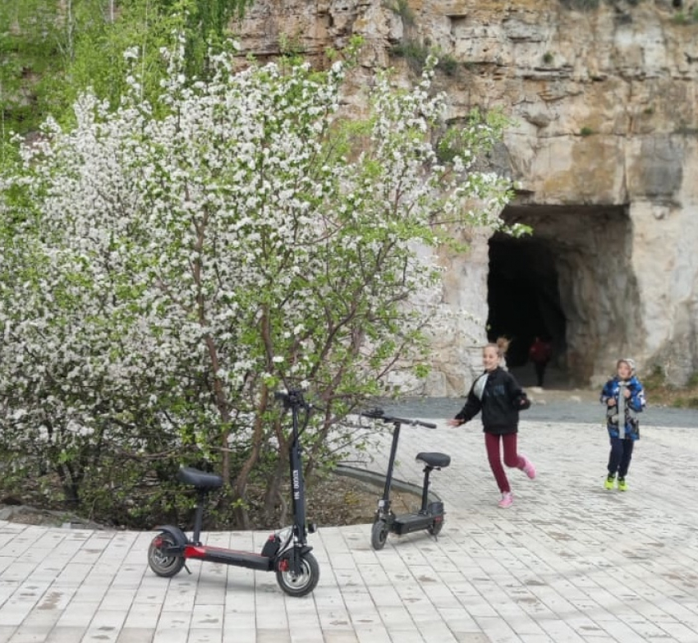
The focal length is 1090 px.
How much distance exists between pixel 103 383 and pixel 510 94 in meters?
18.7

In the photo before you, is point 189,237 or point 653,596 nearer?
point 653,596

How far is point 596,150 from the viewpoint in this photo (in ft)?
87.7

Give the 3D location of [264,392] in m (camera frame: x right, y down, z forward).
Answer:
(-0.73, 0.61, 9.34)

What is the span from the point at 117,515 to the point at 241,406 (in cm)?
223

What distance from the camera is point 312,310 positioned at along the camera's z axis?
9.67 meters

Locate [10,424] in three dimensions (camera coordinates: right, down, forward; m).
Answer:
(-3.25, 0.99, 10.49)

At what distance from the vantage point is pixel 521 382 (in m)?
33.1

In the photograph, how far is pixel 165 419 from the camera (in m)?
10.1

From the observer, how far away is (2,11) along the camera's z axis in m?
29.5

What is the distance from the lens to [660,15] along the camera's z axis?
88.3ft

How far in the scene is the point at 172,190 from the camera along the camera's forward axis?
29.7 feet

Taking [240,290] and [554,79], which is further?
[554,79]

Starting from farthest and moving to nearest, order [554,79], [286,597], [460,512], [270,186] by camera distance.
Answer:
[554,79] > [460,512] > [270,186] > [286,597]

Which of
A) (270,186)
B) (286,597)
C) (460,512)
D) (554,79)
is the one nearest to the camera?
(286,597)

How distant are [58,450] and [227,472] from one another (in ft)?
6.07

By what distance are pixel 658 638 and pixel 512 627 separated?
32.1 inches

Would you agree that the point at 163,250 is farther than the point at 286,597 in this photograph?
Yes

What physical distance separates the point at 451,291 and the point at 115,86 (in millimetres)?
10471

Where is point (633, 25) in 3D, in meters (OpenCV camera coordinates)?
(6.98, -7.26, 26.83)

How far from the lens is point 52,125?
11.4 meters

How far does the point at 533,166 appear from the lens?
2670cm

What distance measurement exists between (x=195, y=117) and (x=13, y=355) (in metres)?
2.89
